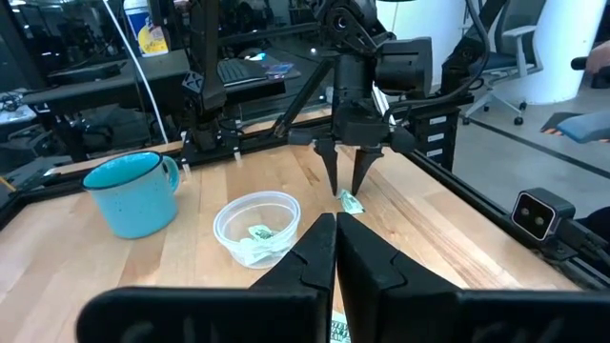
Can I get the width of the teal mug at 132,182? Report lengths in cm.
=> I'd estimate 13.9 centimeters.
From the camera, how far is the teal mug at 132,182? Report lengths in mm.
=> 412 millimeters from the camera.
